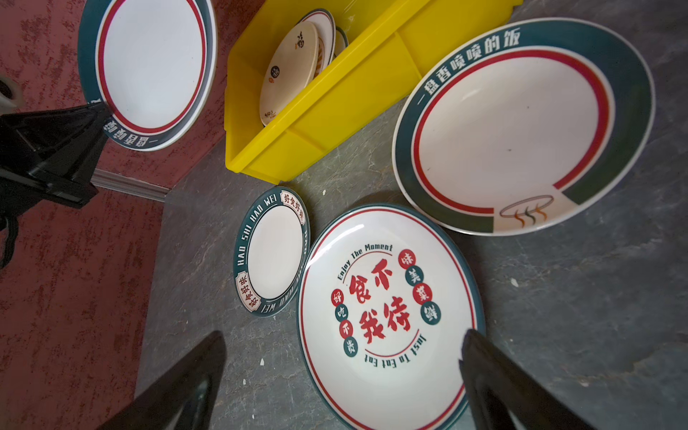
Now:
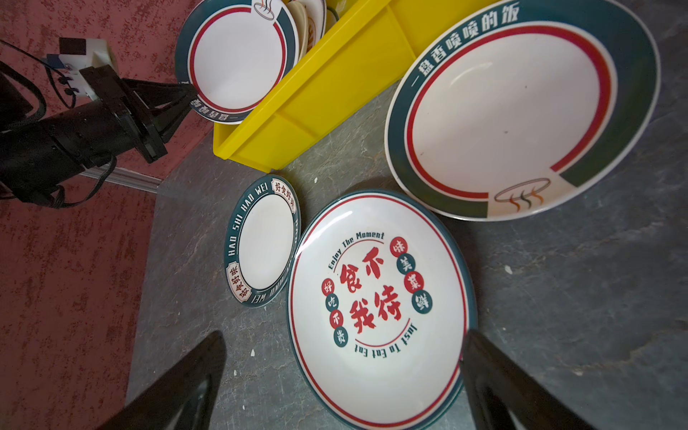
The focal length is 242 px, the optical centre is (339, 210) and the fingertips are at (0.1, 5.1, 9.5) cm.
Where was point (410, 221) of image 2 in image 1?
[418, 234]
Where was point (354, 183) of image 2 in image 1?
[362, 196]
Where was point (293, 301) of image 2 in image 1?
[303, 311]
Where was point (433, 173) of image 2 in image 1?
[439, 188]
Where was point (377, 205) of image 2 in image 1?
[386, 218]
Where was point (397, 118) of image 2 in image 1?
[404, 134]
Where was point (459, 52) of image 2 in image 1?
[463, 73]
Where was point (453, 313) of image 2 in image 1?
[462, 324]
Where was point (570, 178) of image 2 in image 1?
[572, 195]
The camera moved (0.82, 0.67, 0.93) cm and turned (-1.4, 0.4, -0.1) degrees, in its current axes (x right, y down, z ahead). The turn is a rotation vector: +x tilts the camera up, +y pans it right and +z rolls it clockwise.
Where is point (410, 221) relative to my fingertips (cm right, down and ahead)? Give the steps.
Match in image 1: (418, 234)
Lens distortion: small
With the camera's turn undone = (418, 234) rotated by (1.4, -0.4, 0.1) degrees = (416, 228)
Disparity in y = 228 - 221 = 7 px, too small to triangulate
Depth ≈ 21.5 cm
Right of the camera = (x - centre x) × depth / focal length = (410 - 339) × 21.5 / 242 = 6.3 cm
Down from the camera = (y - centre y) × depth / focal length = (221 - 210) × 21.5 / 242 = 1.0 cm
Offset = (right, down, depth) - fingertips = (6.3, 1.0, 21.5) - (0.1, 5.1, 9.5) = (6.2, -4.1, 12.0) cm
Is that point where the fingertips would close? no
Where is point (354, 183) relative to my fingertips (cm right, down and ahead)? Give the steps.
Match in image 1: (362, 196)
Lens distortion: small
With the camera's turn undone = (362, 196) rotated by (1.4, -0.4, 0.1) degrees = (360, 190)
Disparity in y = 190 - 183 = 7 px, too small to triangulate
Depth ≈ 28.7 cm
Right of the camera ≈ 1.8 cm
Down from the camera ≈ -3.0 cm
Offset = (right, down, depth) - fingertips = (1.8, -3.0, 28.7) - (0.1, 5.1, 9.5) = (1.7, -8.1, 19.2) cm
Is that point where the fingertips would close? no
